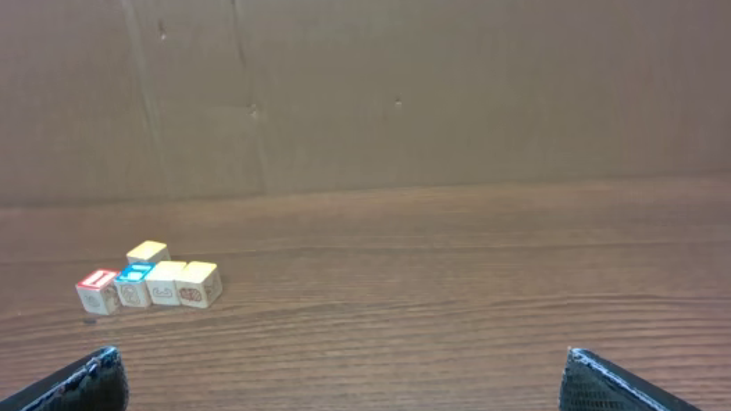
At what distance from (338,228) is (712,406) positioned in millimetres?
364

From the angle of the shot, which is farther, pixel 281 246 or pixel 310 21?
pixel 310 21

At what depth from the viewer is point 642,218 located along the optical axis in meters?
0.513

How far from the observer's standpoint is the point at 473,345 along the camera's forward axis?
35.2 centimetres

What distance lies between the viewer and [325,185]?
2.091ft

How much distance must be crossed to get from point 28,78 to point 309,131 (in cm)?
39.2

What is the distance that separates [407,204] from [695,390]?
343 mm

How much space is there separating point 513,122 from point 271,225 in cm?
33.4

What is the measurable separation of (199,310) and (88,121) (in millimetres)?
376

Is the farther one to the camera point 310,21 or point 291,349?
point 310,21

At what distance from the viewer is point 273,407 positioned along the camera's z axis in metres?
0.308

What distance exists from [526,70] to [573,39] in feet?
0.197

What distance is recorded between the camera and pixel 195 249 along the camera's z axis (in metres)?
0.514

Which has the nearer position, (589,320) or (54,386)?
(54,386)

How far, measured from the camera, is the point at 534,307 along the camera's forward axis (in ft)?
1.271

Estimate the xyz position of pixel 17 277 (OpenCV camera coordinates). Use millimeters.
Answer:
(-392, 80, 481)

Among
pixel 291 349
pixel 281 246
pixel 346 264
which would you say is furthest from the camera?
pixel 281 246

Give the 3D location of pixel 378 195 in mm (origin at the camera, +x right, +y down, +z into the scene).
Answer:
(17, -14, 613)

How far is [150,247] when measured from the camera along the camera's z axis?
46.1 cm

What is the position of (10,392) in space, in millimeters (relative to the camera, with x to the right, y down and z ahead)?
(-275, 145, 330)

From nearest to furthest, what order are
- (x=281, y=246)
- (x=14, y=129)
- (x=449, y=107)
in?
(x=281, y=246), (x=449, y=107), (x=14, y=129)

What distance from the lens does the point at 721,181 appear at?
22.96 inches

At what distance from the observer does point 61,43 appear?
0.564m
